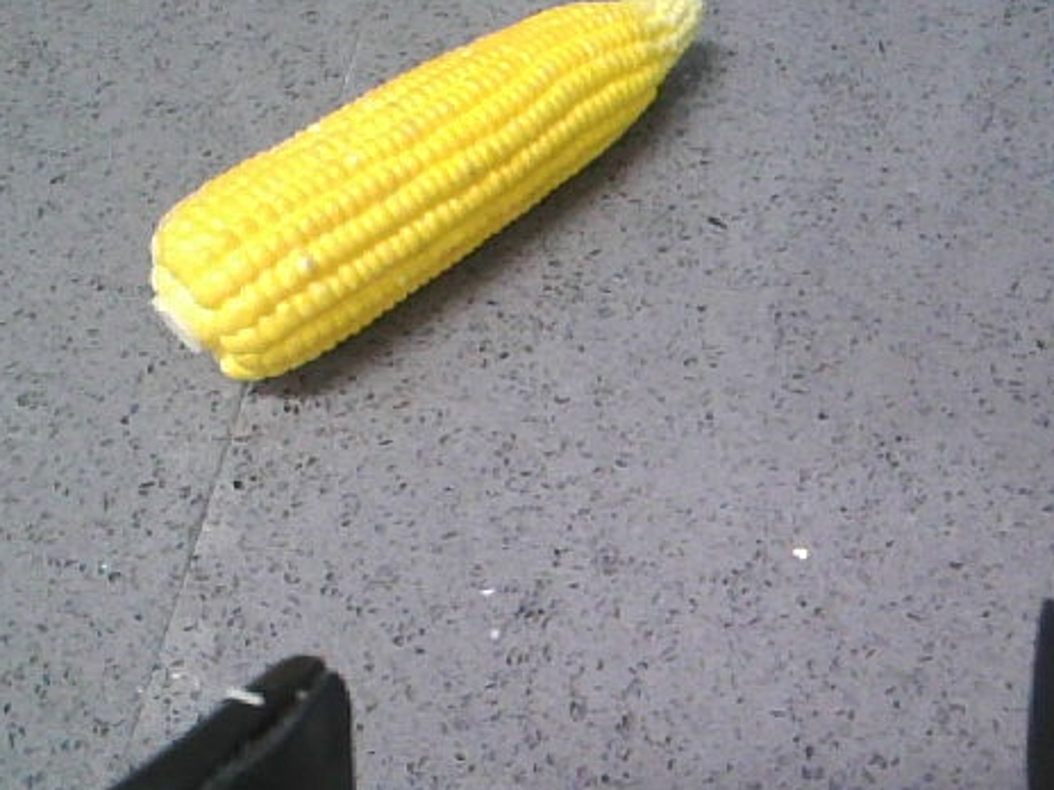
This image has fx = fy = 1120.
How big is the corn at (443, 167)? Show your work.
Actual span ≈ 17.8 cm
Opposite edges: (167, 322), (697, 26)
Span in the image = √((697 - 167)² + (322 - 26)²) = 607 px
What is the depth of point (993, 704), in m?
0.26
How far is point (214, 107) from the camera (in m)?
0.36
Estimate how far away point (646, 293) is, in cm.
31.9
